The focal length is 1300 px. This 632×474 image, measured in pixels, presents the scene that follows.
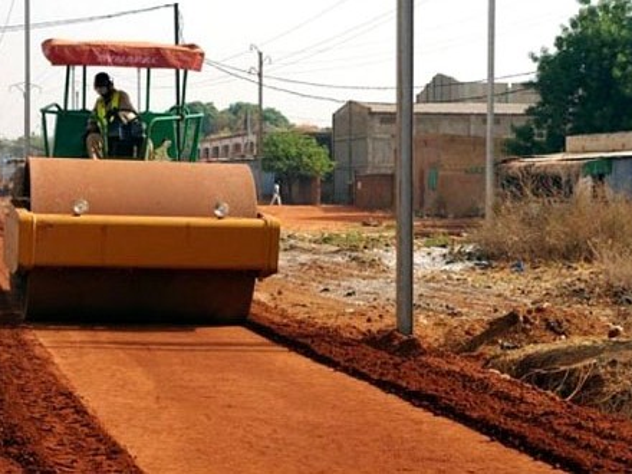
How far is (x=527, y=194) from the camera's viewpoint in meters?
24.0

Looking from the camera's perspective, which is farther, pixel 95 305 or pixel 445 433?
pixel 95 305

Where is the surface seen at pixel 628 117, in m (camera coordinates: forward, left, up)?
(51.96, -12.50, 4.80)

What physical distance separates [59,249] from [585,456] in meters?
5.94

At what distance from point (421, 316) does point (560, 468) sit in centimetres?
793

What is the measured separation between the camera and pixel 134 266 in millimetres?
11455

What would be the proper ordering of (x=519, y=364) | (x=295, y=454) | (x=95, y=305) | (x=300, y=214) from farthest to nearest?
(x=300, y=214) → (x=95, y=305) → (x=519, y=364) → (x=295, y=454)

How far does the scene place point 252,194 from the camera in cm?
1217

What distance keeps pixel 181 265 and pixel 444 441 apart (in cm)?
481

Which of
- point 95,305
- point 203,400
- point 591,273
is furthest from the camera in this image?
point 591,273

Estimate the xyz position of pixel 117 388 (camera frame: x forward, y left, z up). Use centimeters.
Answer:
(875, 135, -103)

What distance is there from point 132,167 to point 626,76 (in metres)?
41.9

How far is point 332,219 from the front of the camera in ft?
167

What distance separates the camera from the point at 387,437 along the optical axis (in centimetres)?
730

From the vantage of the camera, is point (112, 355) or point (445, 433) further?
point (112, 355)

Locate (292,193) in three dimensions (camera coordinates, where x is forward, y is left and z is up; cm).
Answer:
(7430, 136, 251)

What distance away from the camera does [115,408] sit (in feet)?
26.4

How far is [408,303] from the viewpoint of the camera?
11.5m

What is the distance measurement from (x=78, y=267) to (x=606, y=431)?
5.58 metres

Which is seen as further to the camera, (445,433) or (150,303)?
(150,303)

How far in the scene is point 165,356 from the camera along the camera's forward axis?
33.6 feet

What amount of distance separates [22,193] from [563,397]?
610 cm

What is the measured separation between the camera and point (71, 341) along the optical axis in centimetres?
1112
